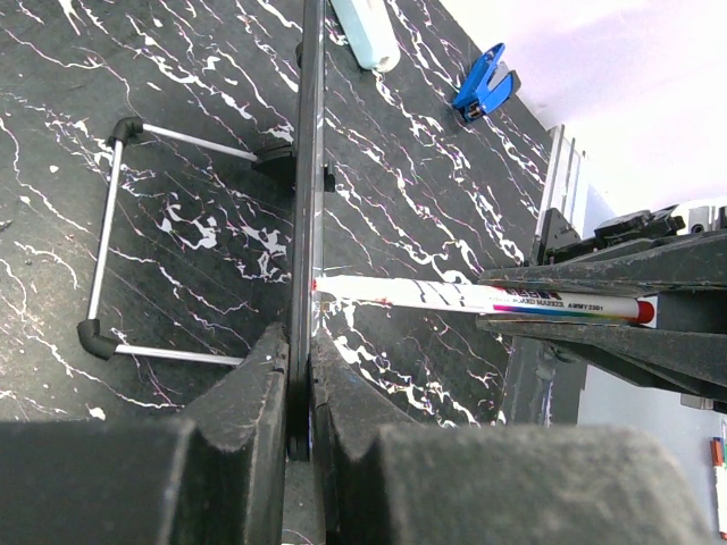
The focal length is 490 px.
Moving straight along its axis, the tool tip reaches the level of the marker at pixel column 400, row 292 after 2.6 centimetres.
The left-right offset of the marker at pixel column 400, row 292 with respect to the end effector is 3.6 centimetres right.
